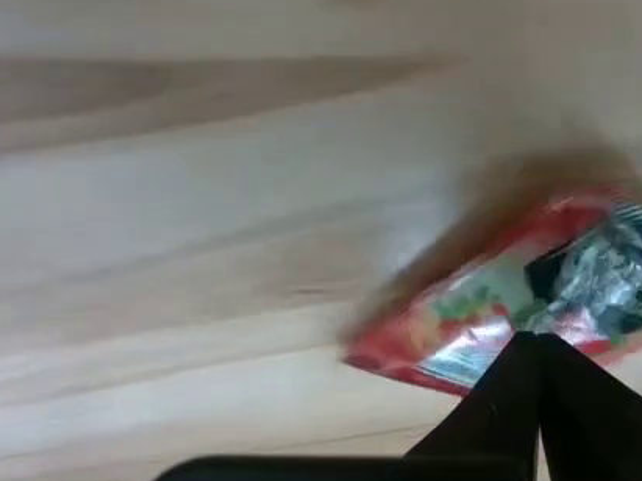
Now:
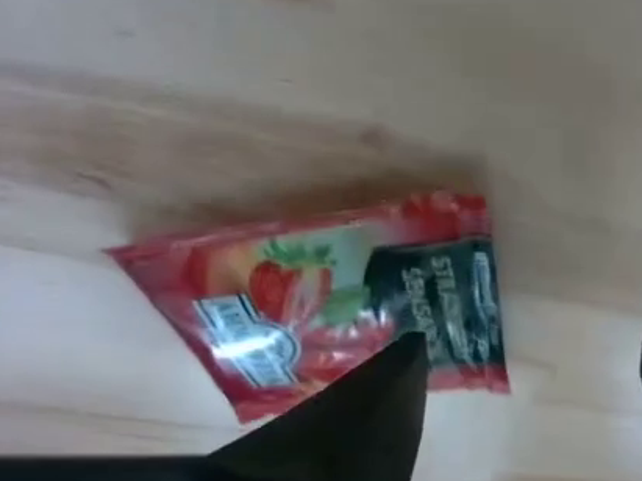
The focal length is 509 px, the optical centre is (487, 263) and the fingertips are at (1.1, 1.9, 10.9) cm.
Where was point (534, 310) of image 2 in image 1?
out of view
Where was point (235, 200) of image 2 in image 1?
[427, 261]
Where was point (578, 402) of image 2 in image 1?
out of view
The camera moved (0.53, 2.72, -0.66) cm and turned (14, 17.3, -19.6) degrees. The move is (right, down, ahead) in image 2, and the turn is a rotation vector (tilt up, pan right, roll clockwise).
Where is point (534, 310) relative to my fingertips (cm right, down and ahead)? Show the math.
Match in image 1: out of view, so can't triangulate
Depth by eye ~ 12.8 cm
Right of the camera = (x - centre x) * depth / focal length = (534 - 487) * 12.8 / 509 = 1.2 cm
Down from the camera = (y - centre y) * depth / focal length = (310 - 263) * 12.8 / 509 = 1.2 cm
Offset = (right, down, depth) - fingertips = (1.2, 1.2, 12.8) - (1.1, 1.9, 10.9) = (0.1, -0.7, 1.9) cm
Is that point where the fingertips would close? no
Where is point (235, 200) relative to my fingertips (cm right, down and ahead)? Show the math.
Match in image 1: (427, 261)
Lens distortion: small
With the camera's turn undone = (427, 261) rotated by (-14, -17.3, 19.6) degrees = (241, 340)
Shift in y = 340 - 200 = 140 px
Pixels from centre = 340 - 263 = 77 px
Depth = (focal length * move down - pixels from centre * move ahead) / shift = (509 * 2.72 - 77 * (-0.66)) / 140 = (1384.48 - (-50.82)) / 140 = 1435.3 / 140 = 10.3 cm
Right of the camera = (x - centre x) * depth / focal length = (235 - 487) * 10.3 / 509 = -5.1 cm
Down from the camera = (y - centre y) * depth / focal length = (200 - 263) * 10.3 / 509 = -1.3 cm
Offset = (right, down, depth) - fingertips = (-5.1, -1.3, 10.3) - (1.1, 1.9, 10.9) = (-6.2, -3.2, -0.6) cm
Is that point where the fingertips would close? no
